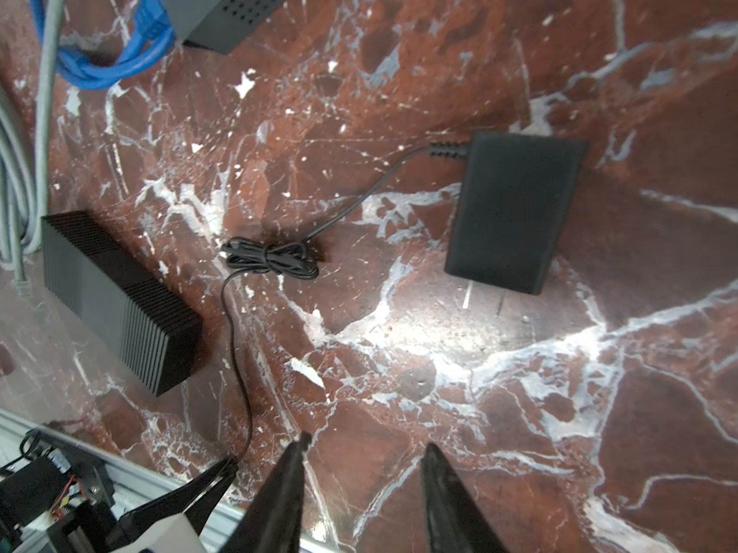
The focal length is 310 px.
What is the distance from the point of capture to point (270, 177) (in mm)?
170

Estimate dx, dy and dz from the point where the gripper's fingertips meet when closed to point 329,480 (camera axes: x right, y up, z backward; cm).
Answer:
(-2.5, -8.7, -13.0)

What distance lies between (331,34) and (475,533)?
16.9 centimetres

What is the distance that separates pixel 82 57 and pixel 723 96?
0.967 ft

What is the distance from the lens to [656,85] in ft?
0.342

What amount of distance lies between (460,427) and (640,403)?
0.256 feet

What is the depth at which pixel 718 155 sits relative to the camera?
0.103 m

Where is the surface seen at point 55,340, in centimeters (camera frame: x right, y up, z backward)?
(-35.7, -6.8, -34.2)

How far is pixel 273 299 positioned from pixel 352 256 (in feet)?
0.210

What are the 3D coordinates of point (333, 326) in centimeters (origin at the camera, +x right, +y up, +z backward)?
(-2.2, -2.8, -18.3)

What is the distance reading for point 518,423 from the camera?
0.156 m

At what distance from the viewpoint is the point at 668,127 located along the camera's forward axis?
0.106 m

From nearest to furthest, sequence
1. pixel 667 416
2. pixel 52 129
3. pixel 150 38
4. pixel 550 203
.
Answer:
pixel 550 203, pixel 667 416, pixel 150 38, pixel 52 129

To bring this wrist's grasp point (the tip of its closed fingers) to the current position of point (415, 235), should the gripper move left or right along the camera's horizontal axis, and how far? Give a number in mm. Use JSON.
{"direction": "right", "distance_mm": 26}

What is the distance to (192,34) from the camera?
0.136 meters

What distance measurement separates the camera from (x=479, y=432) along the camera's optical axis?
0.543ft

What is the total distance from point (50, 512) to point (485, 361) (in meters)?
0.607

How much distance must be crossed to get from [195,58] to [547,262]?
197 mm

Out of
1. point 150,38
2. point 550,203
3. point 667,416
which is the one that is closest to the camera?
point 550,203

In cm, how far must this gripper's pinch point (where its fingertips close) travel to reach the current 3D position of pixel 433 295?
8.1

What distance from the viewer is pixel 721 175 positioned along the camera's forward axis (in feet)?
0.343

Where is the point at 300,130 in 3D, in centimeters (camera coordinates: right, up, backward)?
(-3.4, 6.8, -15.6)

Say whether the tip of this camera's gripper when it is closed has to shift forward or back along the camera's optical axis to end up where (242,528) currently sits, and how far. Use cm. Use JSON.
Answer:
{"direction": "back", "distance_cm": 3.2}

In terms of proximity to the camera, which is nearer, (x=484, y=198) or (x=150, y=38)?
(x=484, y=198)

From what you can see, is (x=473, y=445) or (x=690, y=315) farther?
(x=473, y=445)

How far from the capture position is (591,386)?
13.8 cm

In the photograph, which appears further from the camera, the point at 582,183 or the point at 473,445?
the point at 473,445
